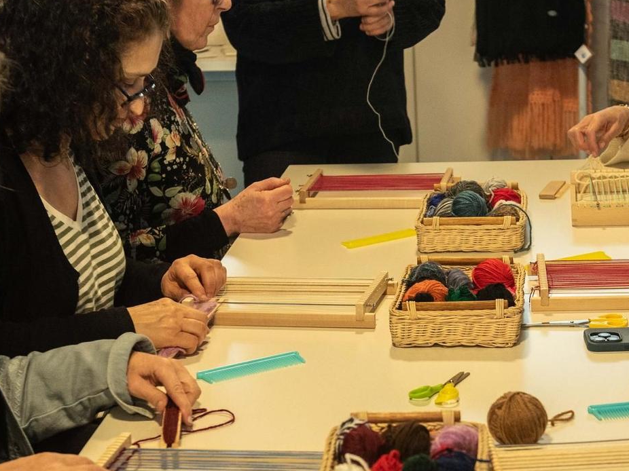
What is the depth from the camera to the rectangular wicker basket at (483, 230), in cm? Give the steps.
Edge pixels: (417, 242), (531, 221)
Actual size across the view ≈ 24.5 cm
Size in the image = √((531 - 417)² + (242 - 221)²) = 116 px
Focal length ≈ 1220 px
Depth = focal length × actual size / size in the image = 1220 × 24.5 / 116 = 257.7 cm
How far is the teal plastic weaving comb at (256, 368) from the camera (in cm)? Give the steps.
Edge pixels: (198, 379), (301, 356)
Actual size across the view ≈ 17.5 cm
Size in the image = √((301 - 198)² + (379 - 356)²) = 106 px
Depth = focal length × actual size / size in the image = 1220 × 17.5 / 106 = 201.4 cm
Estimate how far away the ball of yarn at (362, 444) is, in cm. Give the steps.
Edge pixels: (342, 435), (384, 450)
Actual size across the view ≈ 5.6 cm
Size in the image = √((384 - 342)² + (450 - 435)²) = 45 px
Depth = focal length × actual size / size in the image = 1220 × 5.6 / 45 = 151.8 cm
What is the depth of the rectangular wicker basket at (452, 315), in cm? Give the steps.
Edge pixels: (391, 302), (524, 302)
Actual size across the view ≈ 22.5 cm
Size in the image = 524 - 391 = 133 px
Depth = focal length × actual size / size in the image = 1220 × 22.5 / 133 = 206.4 cm
